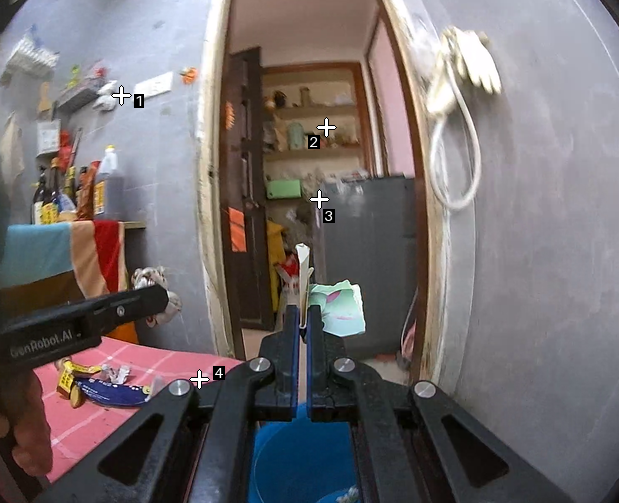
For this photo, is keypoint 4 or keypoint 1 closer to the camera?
keypoint 4
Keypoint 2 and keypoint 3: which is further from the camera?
keypoint 2
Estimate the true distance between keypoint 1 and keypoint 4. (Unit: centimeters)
105.2 cm
